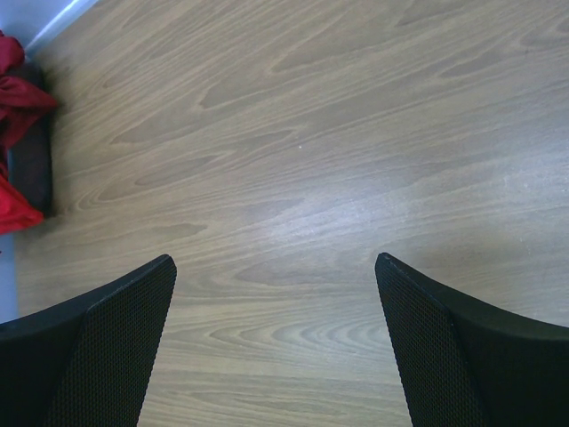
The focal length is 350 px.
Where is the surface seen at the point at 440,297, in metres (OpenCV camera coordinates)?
(0.042, 0.022, 0.094)

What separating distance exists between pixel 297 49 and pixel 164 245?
292mm

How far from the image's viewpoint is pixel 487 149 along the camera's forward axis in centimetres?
27.0

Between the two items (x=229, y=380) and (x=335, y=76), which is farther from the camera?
(x=229, y=380)

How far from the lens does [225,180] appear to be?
0.408 meters

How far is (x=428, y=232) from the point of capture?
292mm

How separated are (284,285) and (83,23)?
553 millimetres

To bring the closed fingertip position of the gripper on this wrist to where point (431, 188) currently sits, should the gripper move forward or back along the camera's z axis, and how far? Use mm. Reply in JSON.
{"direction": "forward", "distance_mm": 142}

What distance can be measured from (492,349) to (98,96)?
2.041ft

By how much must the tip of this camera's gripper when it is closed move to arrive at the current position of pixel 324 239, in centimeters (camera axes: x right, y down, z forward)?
(4.3, 0.4, 19.3)

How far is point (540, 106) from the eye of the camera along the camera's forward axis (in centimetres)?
25.2

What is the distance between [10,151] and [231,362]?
47.3 centimetres

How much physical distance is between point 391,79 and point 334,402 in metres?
0.306

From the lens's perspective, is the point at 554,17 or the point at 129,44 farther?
the point at 129,44

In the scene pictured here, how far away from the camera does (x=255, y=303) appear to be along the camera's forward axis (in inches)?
15.15

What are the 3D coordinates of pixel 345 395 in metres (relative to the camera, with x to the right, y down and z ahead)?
(0.056, 0.171, 0.330)

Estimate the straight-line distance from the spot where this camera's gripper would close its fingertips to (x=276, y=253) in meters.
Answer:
0.223

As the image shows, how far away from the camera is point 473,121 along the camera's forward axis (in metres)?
0.275

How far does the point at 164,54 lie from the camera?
0.465 m

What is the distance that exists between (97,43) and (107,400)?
2.008 ft

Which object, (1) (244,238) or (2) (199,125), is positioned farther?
(2) (199,125)

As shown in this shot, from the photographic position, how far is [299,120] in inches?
14.09

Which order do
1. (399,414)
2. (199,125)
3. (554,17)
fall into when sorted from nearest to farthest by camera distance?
(554,17)
(399,414)
(199,125)

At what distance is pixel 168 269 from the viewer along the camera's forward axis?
0.465ft

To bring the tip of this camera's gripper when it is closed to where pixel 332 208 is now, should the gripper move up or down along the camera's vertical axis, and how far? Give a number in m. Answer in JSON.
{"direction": "up", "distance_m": 0.026}

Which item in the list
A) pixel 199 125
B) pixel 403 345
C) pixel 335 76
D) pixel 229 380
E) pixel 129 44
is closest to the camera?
pixel 403 345

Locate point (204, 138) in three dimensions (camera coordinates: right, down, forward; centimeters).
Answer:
(-10.1, -9.4, 42.6)
